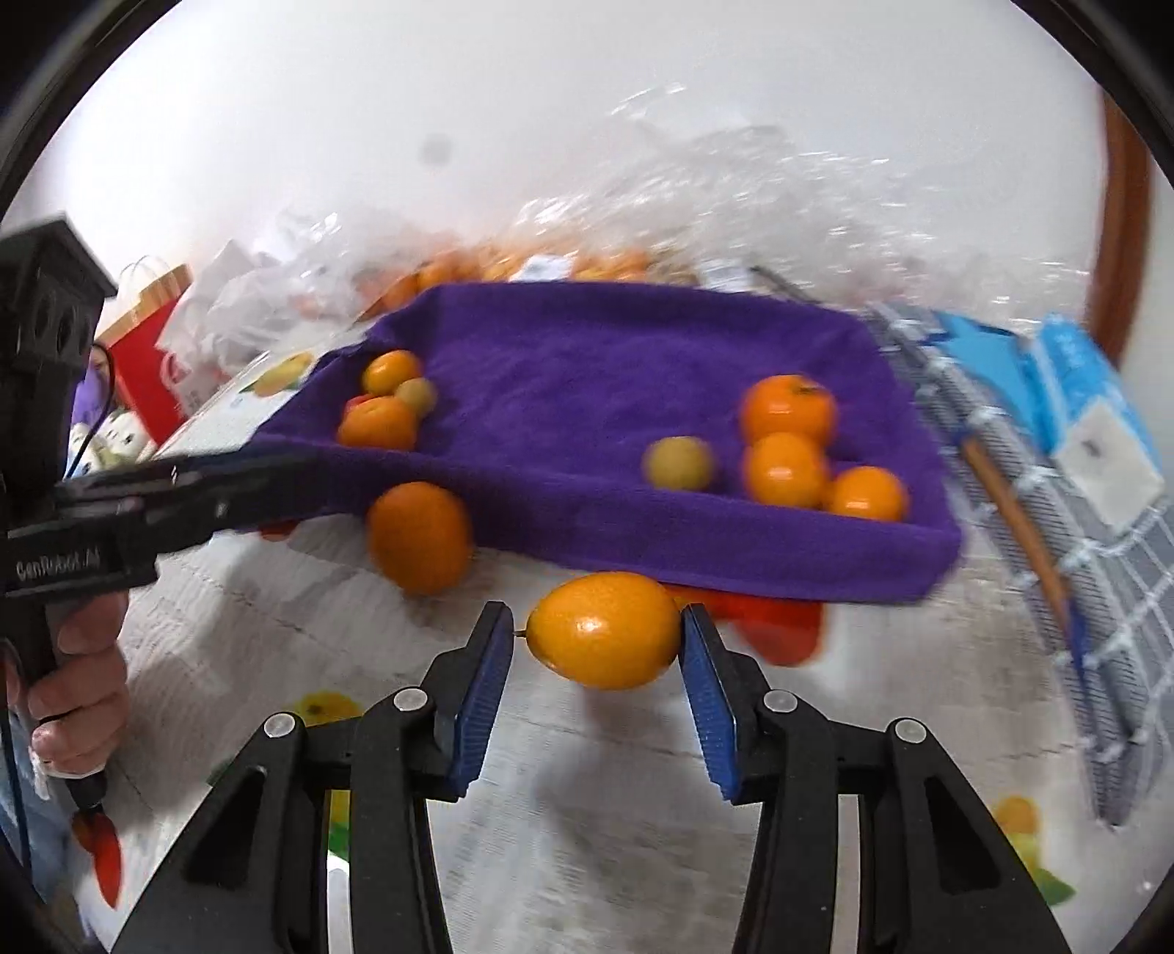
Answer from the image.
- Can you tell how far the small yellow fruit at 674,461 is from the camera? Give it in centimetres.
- 17.6 cm
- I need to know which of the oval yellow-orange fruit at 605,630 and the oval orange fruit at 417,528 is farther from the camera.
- the oval orange fruit
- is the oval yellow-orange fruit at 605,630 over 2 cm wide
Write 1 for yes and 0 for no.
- 1
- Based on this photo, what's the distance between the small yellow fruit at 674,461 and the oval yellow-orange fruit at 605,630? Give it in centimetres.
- 9.0 cm
